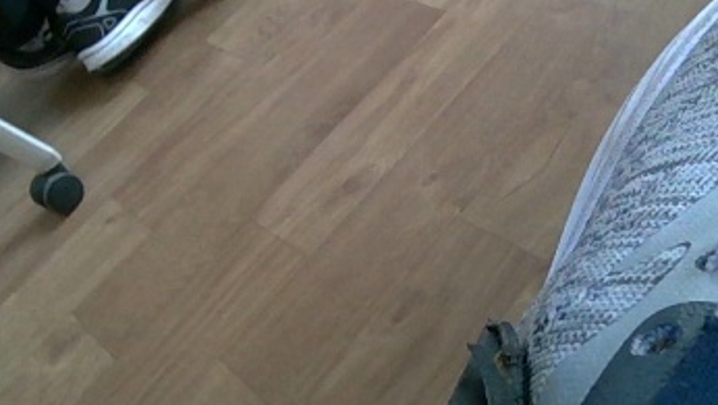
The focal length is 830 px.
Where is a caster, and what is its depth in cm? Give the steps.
Location: (54, 190)
Opposite edges: (37, 176), (78, 205)
Apparent span = √((78 - 37)² + (205 - 176)²) = 50 px
True span ≈ 5.9 cm
Depth = focal length × true span / apparent span = 830 × 5.9 / 50 = 97.9 cm
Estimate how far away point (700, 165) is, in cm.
11.1
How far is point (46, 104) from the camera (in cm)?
120.9
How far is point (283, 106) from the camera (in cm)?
100.1
